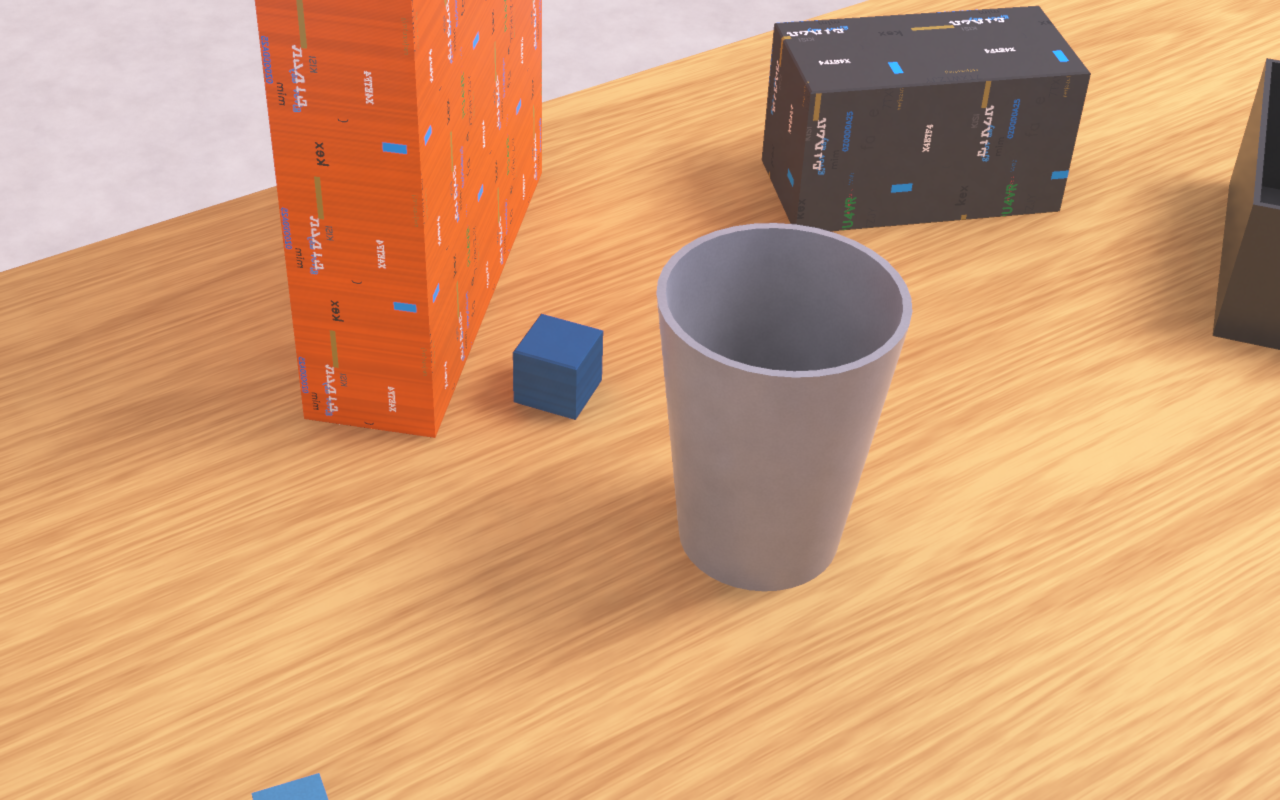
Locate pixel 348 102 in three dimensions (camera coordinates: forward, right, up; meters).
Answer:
(0.589, -0.097, 0.099)

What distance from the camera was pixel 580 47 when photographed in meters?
2.75

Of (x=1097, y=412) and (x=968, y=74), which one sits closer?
(x=1097, y=412)

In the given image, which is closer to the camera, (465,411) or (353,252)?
(353,252)

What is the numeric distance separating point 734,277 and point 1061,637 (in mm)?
169

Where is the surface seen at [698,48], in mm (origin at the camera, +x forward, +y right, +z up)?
(2755, 91, 549)

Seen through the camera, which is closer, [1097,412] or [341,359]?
[341,359]

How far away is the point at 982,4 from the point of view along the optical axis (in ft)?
3.18

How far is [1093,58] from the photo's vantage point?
3.043ft

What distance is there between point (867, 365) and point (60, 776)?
28.4 centimetres

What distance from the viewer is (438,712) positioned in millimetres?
579

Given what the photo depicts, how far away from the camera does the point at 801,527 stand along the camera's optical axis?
60.2cm

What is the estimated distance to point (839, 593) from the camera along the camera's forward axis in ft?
2.05

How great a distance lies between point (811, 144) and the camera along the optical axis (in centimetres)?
76.4

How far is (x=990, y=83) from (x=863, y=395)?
0.25m

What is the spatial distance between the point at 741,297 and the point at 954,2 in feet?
1.37

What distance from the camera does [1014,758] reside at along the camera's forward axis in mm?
572
